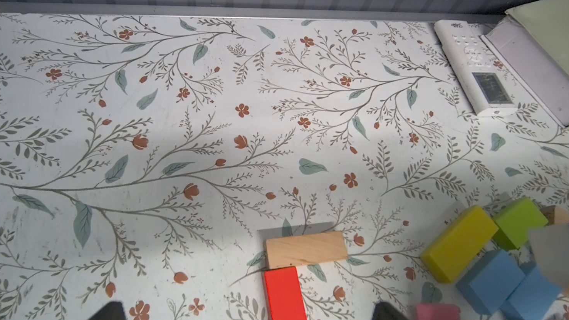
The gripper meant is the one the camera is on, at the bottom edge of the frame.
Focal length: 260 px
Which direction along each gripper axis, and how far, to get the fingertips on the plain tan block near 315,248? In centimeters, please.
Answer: right by 6.2 cm, then down by 8.1 cm, then forward by 11.7 cm
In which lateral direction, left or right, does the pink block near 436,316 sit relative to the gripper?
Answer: right
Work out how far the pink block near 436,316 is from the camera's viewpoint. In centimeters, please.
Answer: 21.4 cm
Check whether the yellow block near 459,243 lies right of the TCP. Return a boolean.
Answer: true
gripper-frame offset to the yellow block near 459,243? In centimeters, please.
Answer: right by 21.2 cm, then down by 9.3 cm, then forward by 13.5 cm
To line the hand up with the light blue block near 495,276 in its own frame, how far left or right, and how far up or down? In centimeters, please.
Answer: right by 23.9 cm, then down by 11.3 cm
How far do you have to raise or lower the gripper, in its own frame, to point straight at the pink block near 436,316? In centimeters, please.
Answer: down by 11.2 cm
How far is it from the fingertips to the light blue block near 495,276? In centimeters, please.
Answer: 28.9 cm
